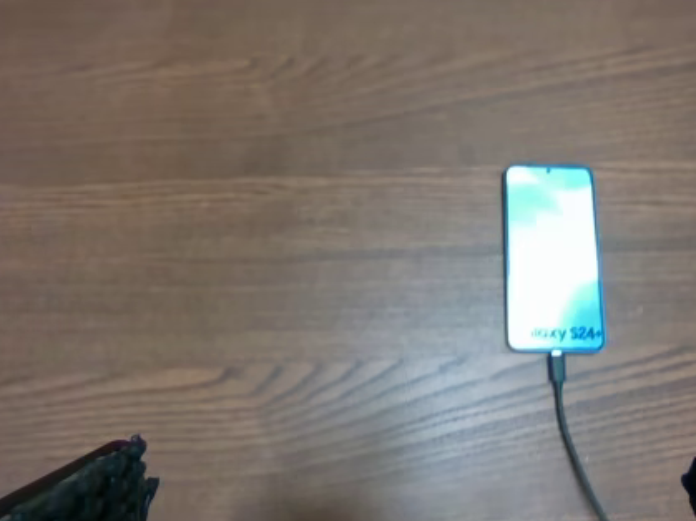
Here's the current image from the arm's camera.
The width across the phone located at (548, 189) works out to 7.6 centimetres.
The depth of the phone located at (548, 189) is 45.3 centimetres.
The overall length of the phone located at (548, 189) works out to 15.6 centimetres.
